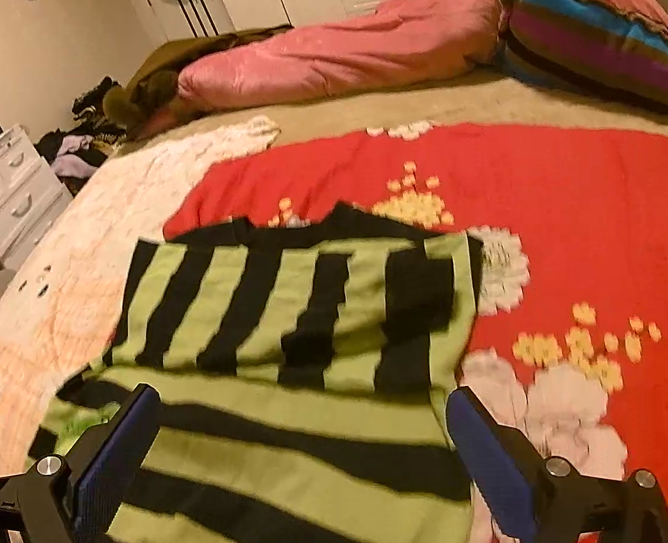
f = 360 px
Q: Could you estimate how far the red fleece blanket at pixel [572, 198] is from the camera?
A: 35.9 cm
Q: The small sweater at pixel [284, 404] and pixel [290, 323]: which is further from the camera?
A: pixel [290, 323]
Q: Checking: how far is pixel [290, 323] from pixel [511, 146]?
A: 39.5 cm
Q: For this image, determine the depth of pixel [306, 479].
A: 20.9 cm
Q: So is pixel [162, 438] further from the camera than 20 cm, would you say? Return a boolean.
A: true
